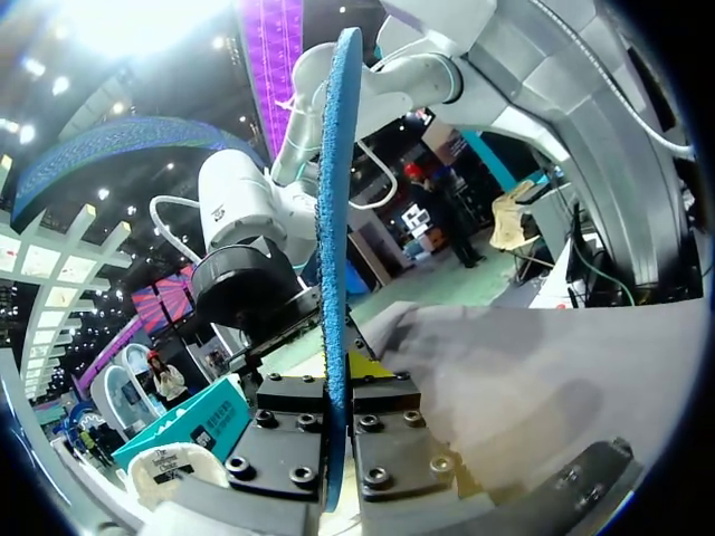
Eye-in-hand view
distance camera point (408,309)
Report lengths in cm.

69.3 cm.

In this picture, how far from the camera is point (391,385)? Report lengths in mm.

78 mm.

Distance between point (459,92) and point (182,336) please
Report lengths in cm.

790.9 cm.

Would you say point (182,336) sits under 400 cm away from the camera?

No.

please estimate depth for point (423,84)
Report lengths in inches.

12.4 in.

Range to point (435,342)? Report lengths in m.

0.392 m.

